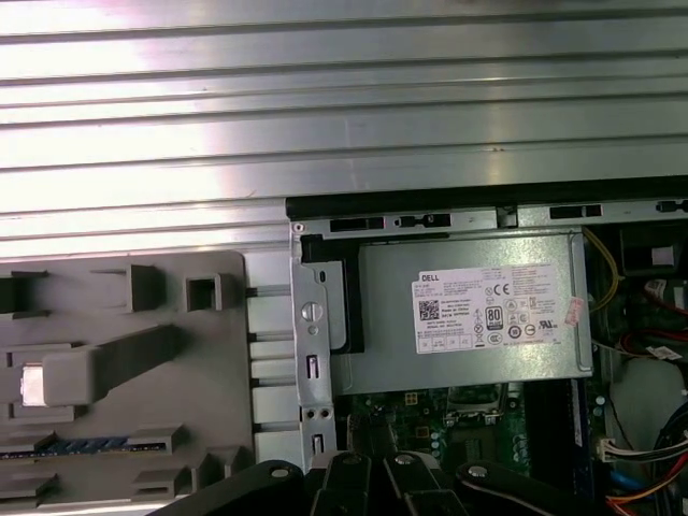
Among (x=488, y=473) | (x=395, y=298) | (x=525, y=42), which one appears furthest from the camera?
(x=525, y=42)

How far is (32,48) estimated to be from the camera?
38.1cm

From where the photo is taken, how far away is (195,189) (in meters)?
0.38

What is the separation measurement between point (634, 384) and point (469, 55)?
1.089 feet

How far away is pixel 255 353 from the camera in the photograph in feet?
1.23

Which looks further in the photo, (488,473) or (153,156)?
(153,156)

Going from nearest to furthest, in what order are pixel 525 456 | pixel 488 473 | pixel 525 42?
pixel 488 473
pixel 525 456
pixel 525 42

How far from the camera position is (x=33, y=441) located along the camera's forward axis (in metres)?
0.35

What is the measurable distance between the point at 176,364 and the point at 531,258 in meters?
0.30

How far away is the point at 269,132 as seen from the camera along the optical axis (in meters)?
0.38

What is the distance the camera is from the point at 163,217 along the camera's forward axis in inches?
14.91

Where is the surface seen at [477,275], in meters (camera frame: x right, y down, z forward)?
(0.070, 0.007, 0.222)

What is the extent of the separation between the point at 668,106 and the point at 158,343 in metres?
0.50

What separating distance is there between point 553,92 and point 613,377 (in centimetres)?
26.4

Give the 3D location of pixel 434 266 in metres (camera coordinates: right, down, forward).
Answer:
(0.047, 0.001, 0.221)

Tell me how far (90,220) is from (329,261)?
11.00 inches

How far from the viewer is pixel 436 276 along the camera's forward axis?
0.22m

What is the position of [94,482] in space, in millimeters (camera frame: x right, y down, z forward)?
(-215, 188, 361)

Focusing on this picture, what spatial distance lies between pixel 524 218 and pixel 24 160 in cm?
41.8

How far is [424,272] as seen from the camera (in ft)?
0.73

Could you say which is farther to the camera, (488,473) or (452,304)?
(452,304)

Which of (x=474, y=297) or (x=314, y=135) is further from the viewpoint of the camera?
(x=314, y=135)

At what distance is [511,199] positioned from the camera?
0.21 metres
